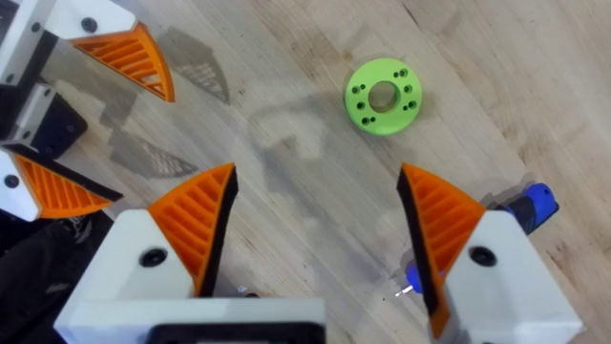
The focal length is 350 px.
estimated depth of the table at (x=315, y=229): 467 mm
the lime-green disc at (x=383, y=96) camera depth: 432 mm
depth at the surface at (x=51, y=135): 429 mm
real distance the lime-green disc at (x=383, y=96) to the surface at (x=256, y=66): 160 mm
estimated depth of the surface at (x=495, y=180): 455 mm
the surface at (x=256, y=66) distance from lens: 427 mm
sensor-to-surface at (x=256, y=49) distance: 423 mm
